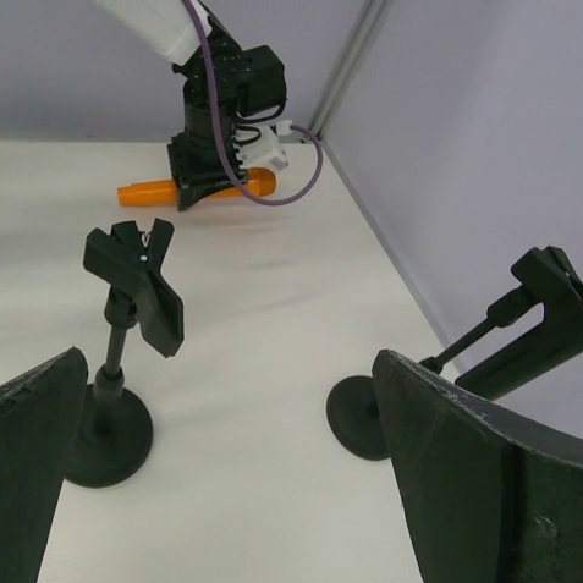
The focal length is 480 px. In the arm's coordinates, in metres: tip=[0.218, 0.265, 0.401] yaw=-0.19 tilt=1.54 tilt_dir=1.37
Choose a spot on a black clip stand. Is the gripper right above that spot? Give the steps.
Black clip stand: at (111, 449)
Spot straight below the gripper: (104, 563)
Gap right in the image ≈ -0.010 m
Gap up in the image ≈ 0.102 m
Image right, in the arm's axes = (cos(yaw), sin(yaw)) = (cos(-0.19), sin(-0.19)) = (0.982, -0.189)
Image up, in the arm's axes = (-sin(yaw), cos(yaw)) = (0.189, 0.982)
Move = gap right * image right + gap up * image up = -0.010 * (0.982, -0.189) + 0.102 * (0.189, 0.982) = (0.009, 0.102) m
New position = tip + move = (0.218, 0.265) + (0.009, 0.102) = (0.227, 0.367) m
Distance to move = sqrt(0.009^2 + 0.102^2) = 0.102 m
Lined up (within 0.02 m)? 0.102 >= 0.02, so no
